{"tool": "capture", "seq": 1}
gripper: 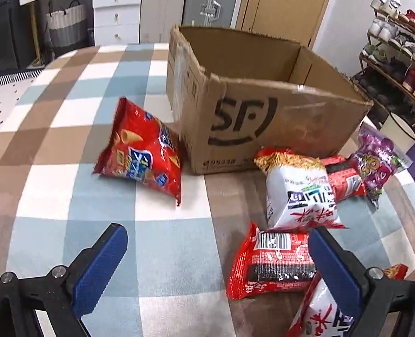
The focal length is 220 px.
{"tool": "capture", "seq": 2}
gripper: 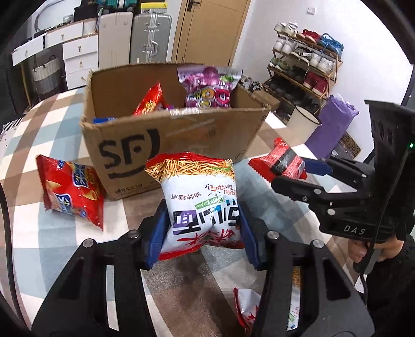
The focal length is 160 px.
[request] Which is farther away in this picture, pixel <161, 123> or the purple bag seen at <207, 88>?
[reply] The purple bag seen at <207, 88> sits farther back.
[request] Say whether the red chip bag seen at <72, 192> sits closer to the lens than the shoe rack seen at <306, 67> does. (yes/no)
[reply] yes
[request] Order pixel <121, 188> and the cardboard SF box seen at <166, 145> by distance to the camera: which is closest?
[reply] Looks like the cardboard SF box seen at <166, 145>.
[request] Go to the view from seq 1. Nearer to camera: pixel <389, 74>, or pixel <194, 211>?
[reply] Closer: pixel <194, 211>
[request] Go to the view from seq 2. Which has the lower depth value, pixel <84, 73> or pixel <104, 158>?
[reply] It's pixel <104, 158>.
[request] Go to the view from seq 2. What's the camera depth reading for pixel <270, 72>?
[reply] About 60 in.
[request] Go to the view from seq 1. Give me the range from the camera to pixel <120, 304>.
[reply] The camera is 5 in from pixel <120, 304>.
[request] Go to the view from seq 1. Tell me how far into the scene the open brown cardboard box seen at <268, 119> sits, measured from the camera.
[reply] I'd estimate 7 in.
